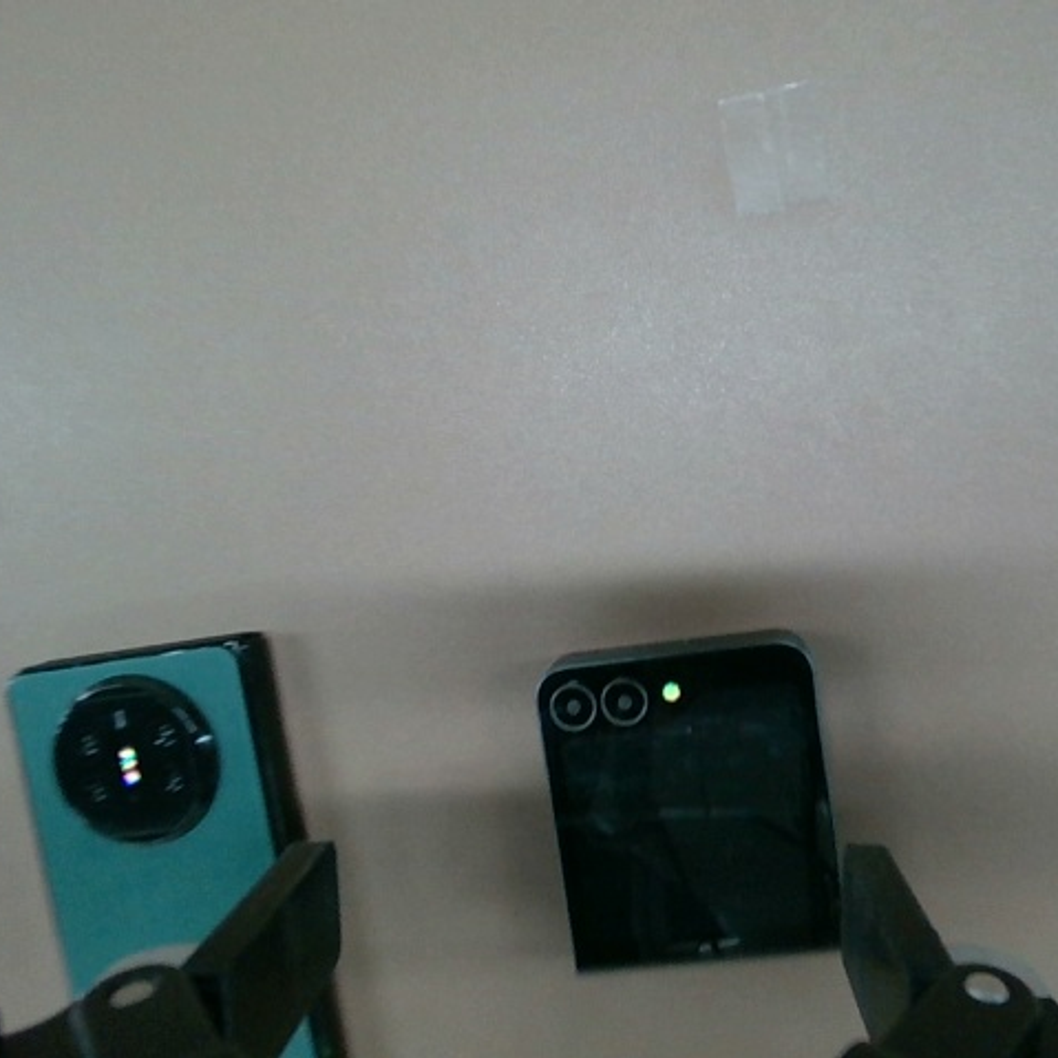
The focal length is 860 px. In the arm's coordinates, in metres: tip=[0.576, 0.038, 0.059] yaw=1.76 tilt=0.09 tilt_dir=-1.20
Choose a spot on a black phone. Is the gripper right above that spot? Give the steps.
Black phone: pixel (685, 760)
Spot straight below the gripper: (623, 762)
Offset right in the image ~ 0.015 m
Offset up in the image ~ 0.001 m
Image right, in the arm's axes = (cos(yaw), sin(yaw)) = (cos(1.76), sin(1.76)) = (-0.188, 0.982)
Image up, in the arm's axes = (-sin(yaw), cos(yaw)) = (-0.982, -0.188)
Move = offset right * image right + offset up * image up = 0.015 * (-0.188, 0.982) + 0.001 * (-0.982, -0.188) = (-0.004, 0.015) m
New position = tip + move = (0.576, 0.038) + (-0.004, 0.015) = (0.572, 0.053) m
Length of the move = sqrt((-0.004)**2 + 0.015**2) = 0.016 m
Lined up (within 0.02 m)? 0.016 < 0.02, so yes
